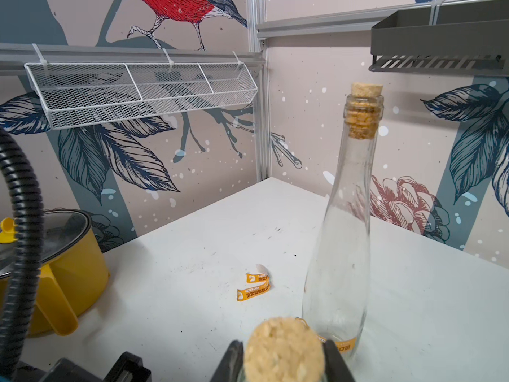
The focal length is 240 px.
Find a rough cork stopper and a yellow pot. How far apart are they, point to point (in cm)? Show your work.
Rough cork stopper: at (285, 357), depth ≈ 6.7 cm
Yellow pot: at (73, 282), depth ≈ 37.6 cm
Gap in the image plane ≈ 33.1 cm
Depth gap = 37.6 - 6.7 = 30.9 cm
Total distance = √(gap in the image plane² + depth gap²) = √(33.1² + 30.9²) = 45.3 cm
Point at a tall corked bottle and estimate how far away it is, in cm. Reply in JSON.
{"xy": [338, 278], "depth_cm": 23.8}
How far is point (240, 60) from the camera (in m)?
0.652
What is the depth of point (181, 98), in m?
0.581
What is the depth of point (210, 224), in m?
0.627
